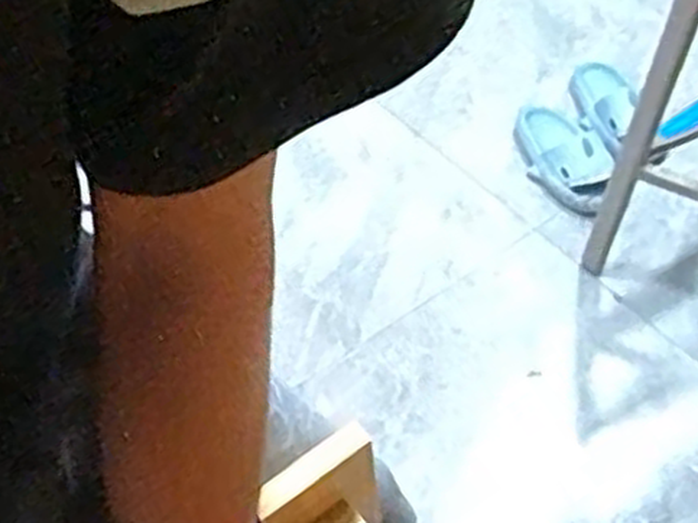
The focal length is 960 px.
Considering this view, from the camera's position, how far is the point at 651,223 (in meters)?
1.515

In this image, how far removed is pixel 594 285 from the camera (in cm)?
146.6

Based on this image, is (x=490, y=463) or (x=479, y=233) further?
(x=479, y=233)

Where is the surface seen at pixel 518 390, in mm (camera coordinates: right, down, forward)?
(242, 185, 1367)

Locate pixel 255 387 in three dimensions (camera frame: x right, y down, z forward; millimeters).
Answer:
(-34, 46, 349)

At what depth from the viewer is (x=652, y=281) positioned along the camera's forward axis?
4.781ft

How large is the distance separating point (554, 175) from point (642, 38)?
1.660ft

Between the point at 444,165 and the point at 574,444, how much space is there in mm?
569

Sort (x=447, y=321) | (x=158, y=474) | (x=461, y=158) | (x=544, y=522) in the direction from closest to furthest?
1. (x=158, y=474)
2. (x=544, y=522)
3. (x=447, y=321)
4. (x=461, y=158)

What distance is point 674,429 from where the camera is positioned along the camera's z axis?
1.309 metres

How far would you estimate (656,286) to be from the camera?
145.5 cm

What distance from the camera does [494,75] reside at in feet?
5.978

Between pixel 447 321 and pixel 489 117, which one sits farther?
pixel 489 117

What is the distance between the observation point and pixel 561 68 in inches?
70.25

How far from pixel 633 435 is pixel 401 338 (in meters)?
0.361

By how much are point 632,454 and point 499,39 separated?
911 millimetres

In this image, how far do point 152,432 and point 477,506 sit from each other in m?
0.991

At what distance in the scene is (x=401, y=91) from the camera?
180.2 centimetres

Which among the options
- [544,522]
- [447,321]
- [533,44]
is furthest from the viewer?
[533,44]

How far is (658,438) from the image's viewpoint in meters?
1.303

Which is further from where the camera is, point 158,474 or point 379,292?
point 379,292

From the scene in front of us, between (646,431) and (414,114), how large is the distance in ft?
2.459

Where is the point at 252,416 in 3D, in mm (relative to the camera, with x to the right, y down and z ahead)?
(-35, 57, 351)
